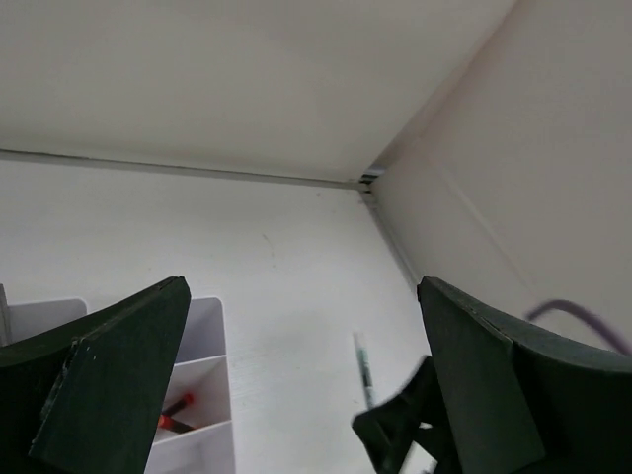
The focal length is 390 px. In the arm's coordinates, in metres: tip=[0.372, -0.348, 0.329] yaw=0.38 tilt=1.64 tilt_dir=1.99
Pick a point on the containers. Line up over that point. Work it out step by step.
Containers: at (205, 331)
Spot straight below the gripper: (140, 469)
Offset right in the picture ≈ 0.012 m
Offset up in the picture ≈ 0.097 m
Picture right, in the arm's axes = (cos(yaw), sin(yaw)) = (cos(0.38), sin(0.38)) = (0.929, 0.371)
Picture up, in the arm's axes = (-sin(yaw), cos(yaw)) = (-0.371, 0.929)
Move = offset right × picture right + offset up × picture up = 0.012 × (0.929, 0.371) + 0.097 × (-0.371, 0.929) = (-0.025, 0.095) m
Goal = tip + move = (0.372, -0.348) + (-0.025, 0.095) = (0.347, -0.253) m
Length of the move = √((-0.025)² + 0.095²) = 0.098 m
Lined up before the move (within 0.02 m)? 0.098 ≥ 0.02, so no
